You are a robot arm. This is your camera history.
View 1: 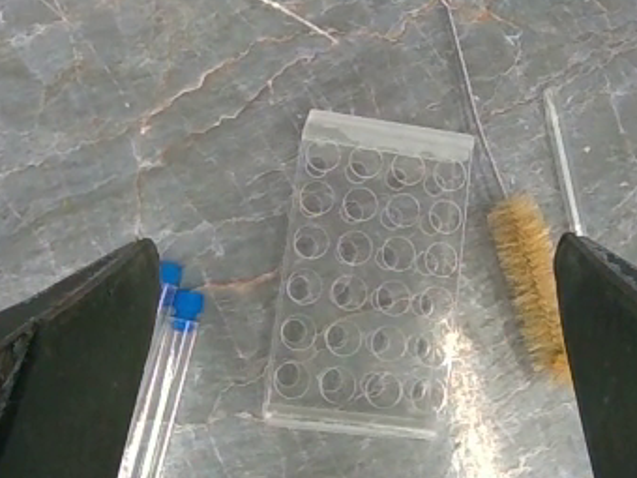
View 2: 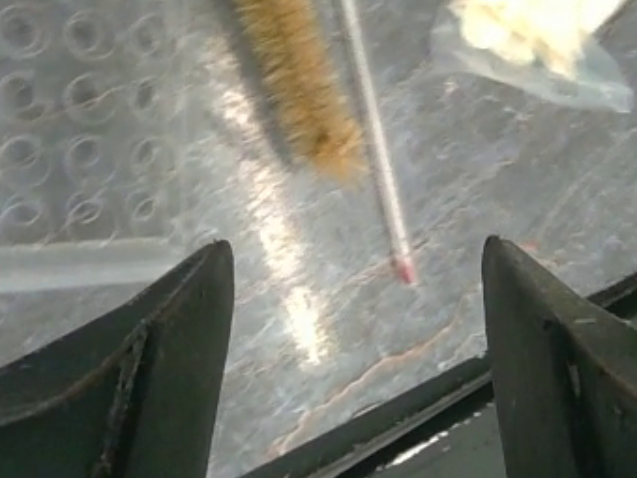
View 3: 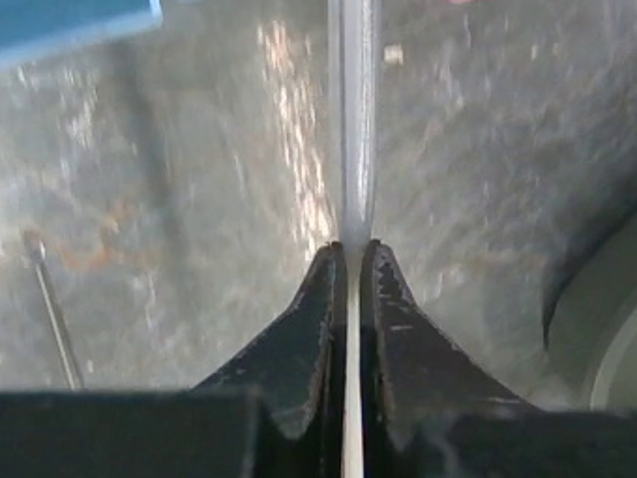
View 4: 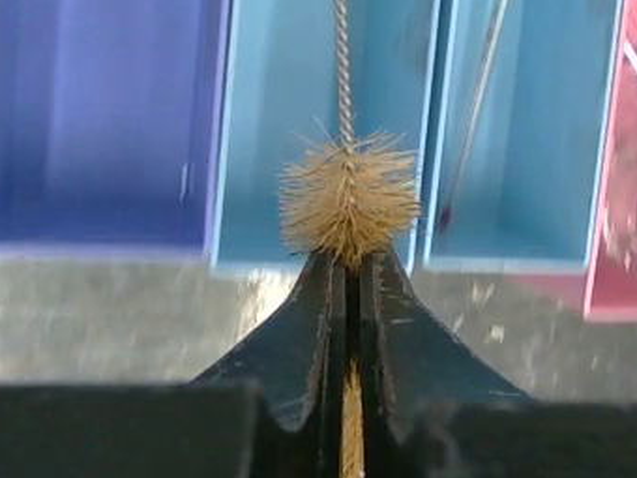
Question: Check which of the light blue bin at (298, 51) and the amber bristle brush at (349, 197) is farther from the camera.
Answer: the light blue bin

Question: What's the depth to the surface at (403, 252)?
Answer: about 270 millimeters

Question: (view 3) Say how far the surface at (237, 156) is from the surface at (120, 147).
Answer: about 42 millimeters

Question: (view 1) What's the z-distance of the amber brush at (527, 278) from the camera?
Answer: about 340 millimeters

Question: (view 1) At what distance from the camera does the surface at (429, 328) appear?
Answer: about 345 millimeters

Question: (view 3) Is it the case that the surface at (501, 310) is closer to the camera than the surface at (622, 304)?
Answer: no

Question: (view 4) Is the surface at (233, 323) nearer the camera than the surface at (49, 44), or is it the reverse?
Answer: the surface at (49, 44)

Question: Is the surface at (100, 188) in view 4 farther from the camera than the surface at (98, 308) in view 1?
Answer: yes

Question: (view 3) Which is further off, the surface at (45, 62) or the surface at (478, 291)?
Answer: the surface at (478, 291)

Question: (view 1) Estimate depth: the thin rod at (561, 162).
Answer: about 360 millimeters

